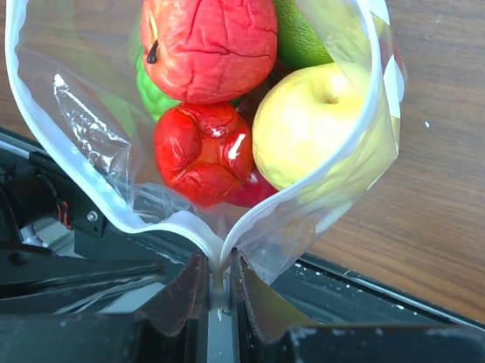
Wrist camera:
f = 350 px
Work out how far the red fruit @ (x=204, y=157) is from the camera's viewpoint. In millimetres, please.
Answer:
~189 millimetres.
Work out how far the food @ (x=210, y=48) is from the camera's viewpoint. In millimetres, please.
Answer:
~157 millimetres.
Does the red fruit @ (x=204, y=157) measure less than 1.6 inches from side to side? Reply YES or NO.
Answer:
NO.
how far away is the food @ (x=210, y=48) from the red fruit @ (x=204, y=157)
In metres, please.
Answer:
~0.055 metres.
